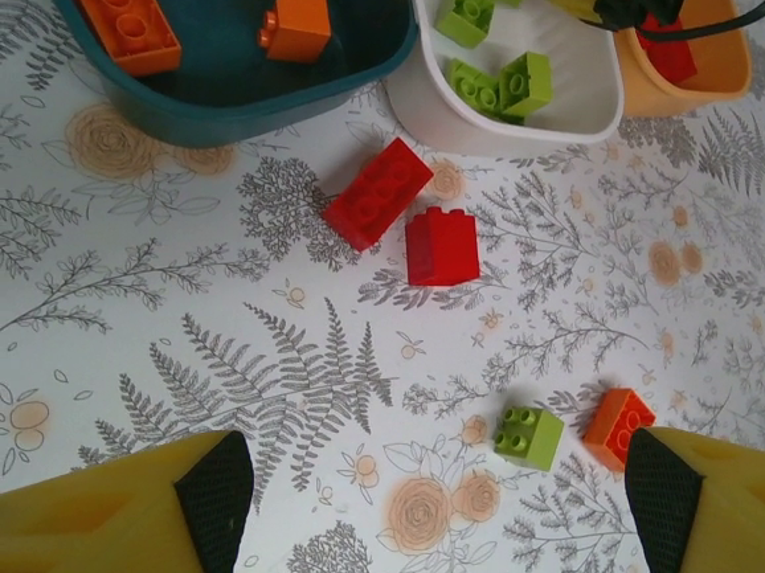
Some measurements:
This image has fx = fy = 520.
To help someone find the orange lego at (295, 35), should I tell them to look right of the light green lego at (466, 12) in the image? Return JSON.
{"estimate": "no"}

When pixel columns are numbered from the right, which object has the smaller column index, the light green lego at (466, 12) or the orange lego at (295, 35)? Return JSON.
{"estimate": "the light green lego"}

